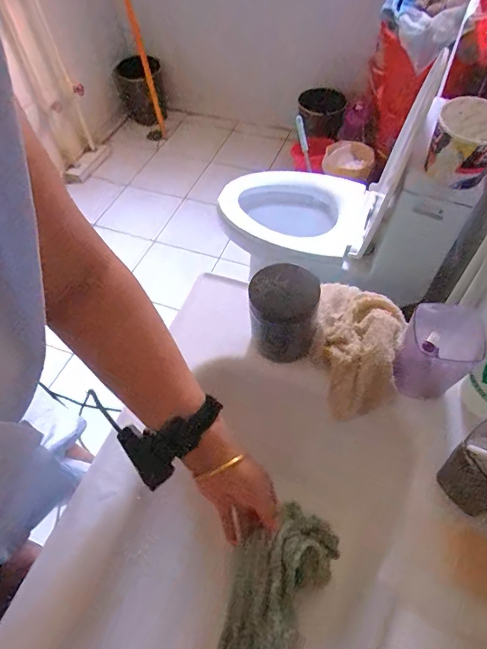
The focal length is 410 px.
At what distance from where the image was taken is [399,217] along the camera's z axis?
3.221 ft

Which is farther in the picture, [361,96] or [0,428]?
[361,96]

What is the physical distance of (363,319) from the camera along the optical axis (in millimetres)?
514

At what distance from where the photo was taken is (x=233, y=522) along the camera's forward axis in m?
0.475

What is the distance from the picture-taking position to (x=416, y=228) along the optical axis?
3.189 ft

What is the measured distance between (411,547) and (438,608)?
0.064m

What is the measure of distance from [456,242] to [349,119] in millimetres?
1254

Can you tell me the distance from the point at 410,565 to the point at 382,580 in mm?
41

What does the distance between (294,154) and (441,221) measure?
1.177m

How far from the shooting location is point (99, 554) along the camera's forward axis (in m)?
0.439

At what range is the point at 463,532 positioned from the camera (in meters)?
0.431

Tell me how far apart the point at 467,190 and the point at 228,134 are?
1759mm

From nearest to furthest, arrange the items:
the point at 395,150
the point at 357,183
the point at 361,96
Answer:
the point at 395,150, the point at 357,183, the point at 361,96

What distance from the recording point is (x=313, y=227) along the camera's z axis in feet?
4.518

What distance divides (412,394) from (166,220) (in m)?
1.734

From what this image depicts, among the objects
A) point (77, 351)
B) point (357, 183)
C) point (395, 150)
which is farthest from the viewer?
point (357, 183)

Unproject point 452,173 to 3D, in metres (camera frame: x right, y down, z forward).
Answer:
(0.427, -0.306, 0.827)

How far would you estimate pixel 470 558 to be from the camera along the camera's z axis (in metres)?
0.420

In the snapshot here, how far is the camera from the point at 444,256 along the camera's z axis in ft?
3.237

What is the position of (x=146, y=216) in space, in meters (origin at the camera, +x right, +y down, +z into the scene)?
(-0.468, -0.522, 2.038)

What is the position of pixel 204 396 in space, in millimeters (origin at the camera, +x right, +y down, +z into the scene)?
(-39, 73, 409)

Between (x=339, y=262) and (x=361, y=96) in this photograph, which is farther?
(x=361, y=96)

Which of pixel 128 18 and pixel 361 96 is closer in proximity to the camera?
pixel 361 96
